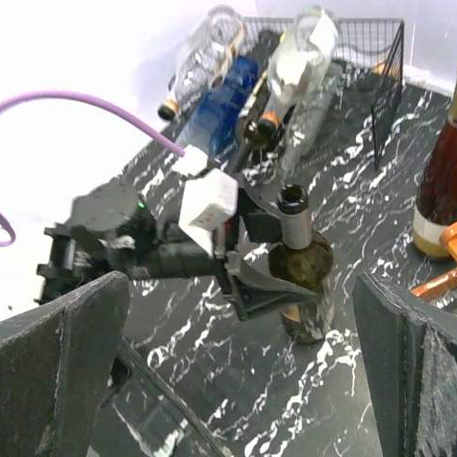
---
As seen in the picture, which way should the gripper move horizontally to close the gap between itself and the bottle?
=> right
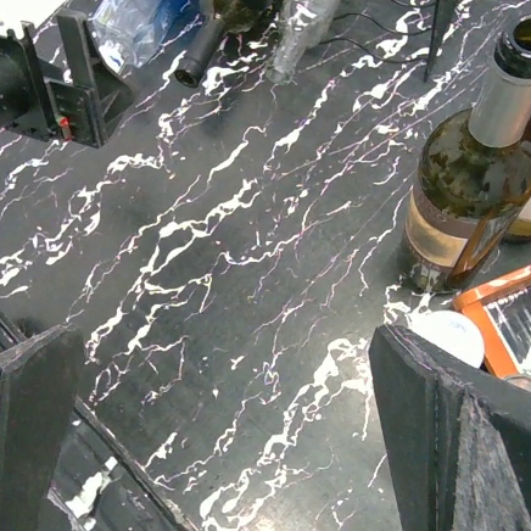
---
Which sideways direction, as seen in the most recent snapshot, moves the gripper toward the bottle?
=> right
